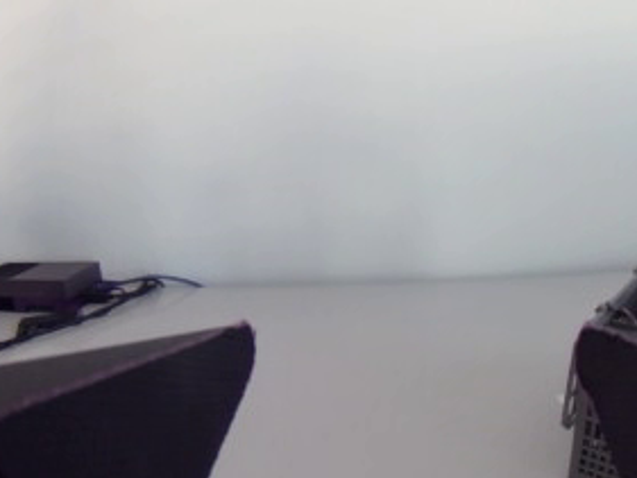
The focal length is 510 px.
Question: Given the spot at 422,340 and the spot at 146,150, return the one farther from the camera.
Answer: the spot at 146,150

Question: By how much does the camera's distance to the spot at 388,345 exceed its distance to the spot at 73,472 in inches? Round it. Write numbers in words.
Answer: twenty inches

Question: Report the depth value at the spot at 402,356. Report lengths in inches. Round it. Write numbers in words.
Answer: twenty-one inches

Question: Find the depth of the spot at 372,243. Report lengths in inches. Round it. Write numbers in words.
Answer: thirty-two inches

